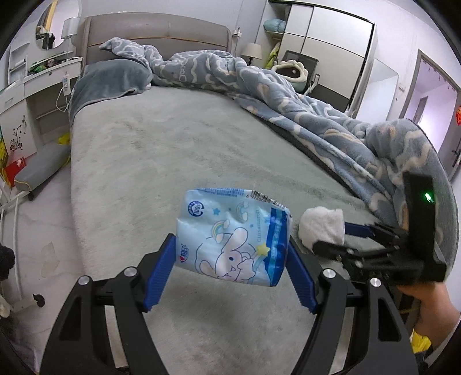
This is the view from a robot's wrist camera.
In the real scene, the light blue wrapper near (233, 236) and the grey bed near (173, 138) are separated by 30.0 centimetres, point to point.
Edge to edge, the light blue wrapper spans 7.5 centimetres.
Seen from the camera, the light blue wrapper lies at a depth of 11.1 centimetres.
